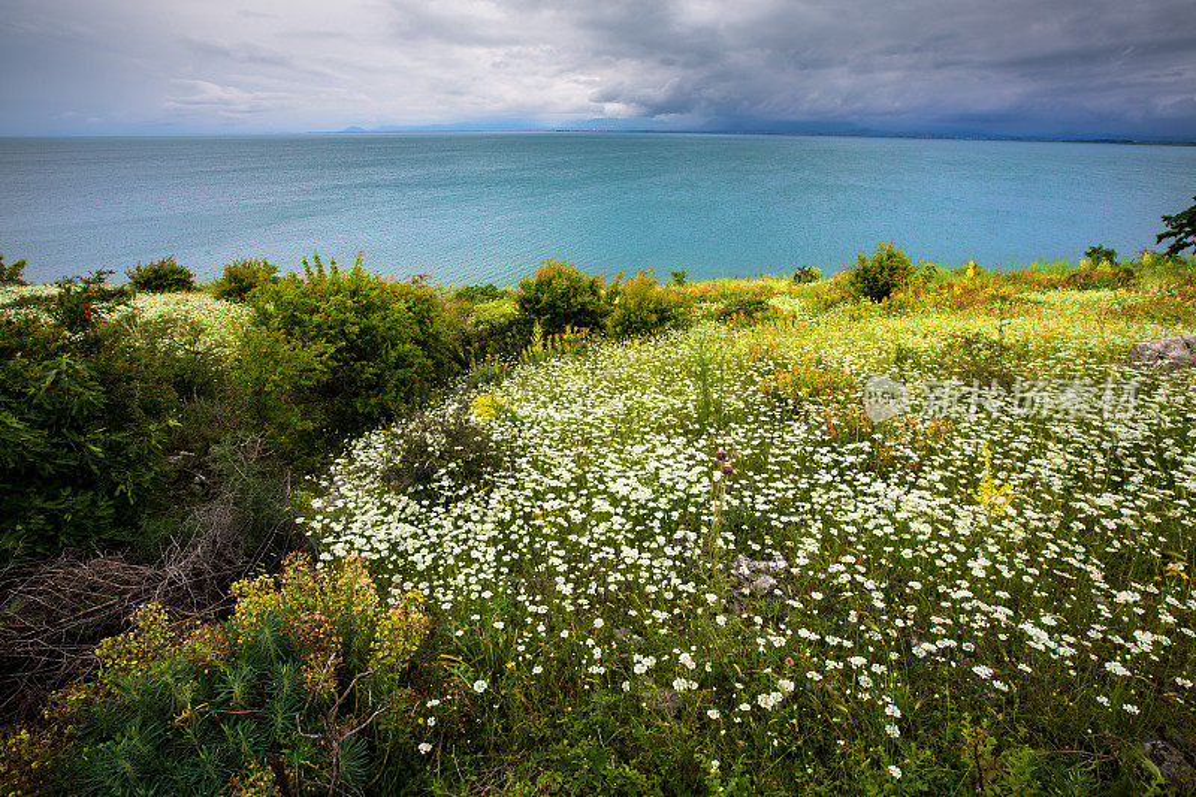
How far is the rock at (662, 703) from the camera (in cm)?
338.7
